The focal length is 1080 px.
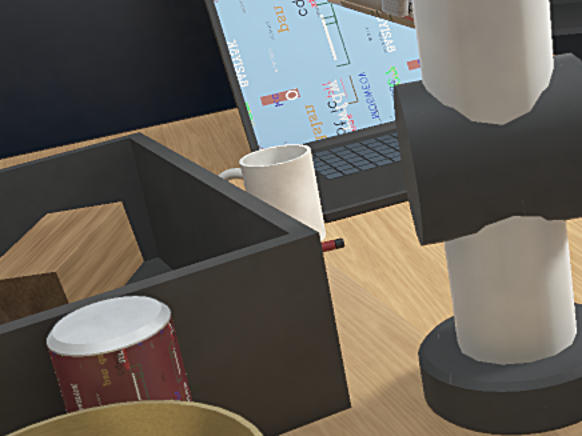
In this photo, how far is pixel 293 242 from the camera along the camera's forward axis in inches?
25.16

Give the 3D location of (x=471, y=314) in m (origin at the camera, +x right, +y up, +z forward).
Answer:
(0.105, -0.056, 0.625)

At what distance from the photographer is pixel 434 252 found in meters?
0.912

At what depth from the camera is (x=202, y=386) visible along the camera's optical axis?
25.06 inches

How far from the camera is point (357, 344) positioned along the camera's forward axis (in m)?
0.768

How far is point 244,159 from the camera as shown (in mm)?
994

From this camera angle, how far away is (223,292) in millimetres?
629

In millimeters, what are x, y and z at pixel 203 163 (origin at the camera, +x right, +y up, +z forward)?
(-108, 67, 1340)

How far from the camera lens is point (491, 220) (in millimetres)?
594

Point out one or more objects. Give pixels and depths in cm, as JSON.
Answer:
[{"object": "block", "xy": [62, 263], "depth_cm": 66.1}]

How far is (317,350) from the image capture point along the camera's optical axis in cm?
66.2

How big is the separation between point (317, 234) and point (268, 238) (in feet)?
0.188
